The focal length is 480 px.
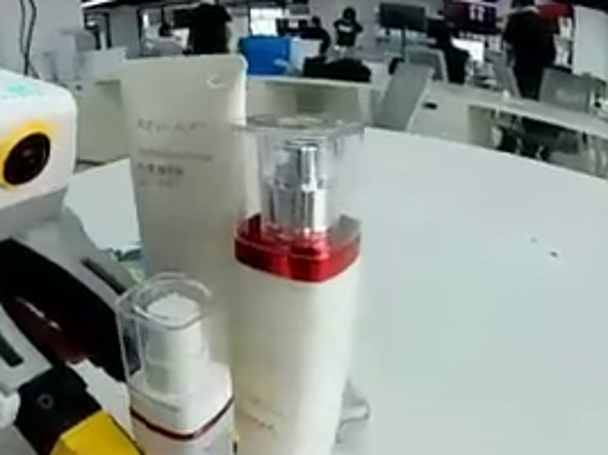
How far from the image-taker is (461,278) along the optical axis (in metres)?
0.43

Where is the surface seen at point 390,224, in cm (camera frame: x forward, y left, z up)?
(55.2, -10.0, 0.6)

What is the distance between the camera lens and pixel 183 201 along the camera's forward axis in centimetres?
18.3

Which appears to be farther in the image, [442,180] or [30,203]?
[442,180]

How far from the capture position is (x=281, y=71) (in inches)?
114.42

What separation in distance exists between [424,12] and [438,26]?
0.843 ft

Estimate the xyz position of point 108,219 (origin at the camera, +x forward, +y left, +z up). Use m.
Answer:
(0.540, 0.231, 0.013)

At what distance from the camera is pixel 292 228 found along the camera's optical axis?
15.6 centimetres

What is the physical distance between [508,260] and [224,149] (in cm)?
40.0

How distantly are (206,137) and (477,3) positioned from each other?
534.3cm

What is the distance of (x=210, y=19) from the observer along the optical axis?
3983mm

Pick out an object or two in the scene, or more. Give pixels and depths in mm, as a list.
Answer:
- small bottle (183, 401): 132 mm
- taller bottle (299, 310): 156 mm
- tube (185, 160): 178 mm

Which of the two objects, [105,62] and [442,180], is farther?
[105,62]

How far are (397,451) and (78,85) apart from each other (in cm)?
385.9

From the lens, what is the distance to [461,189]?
0.71 metres

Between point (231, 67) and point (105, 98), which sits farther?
point (105, 98)

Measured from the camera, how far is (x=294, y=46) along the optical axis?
9.760 ft

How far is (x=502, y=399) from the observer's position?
0.28 metres
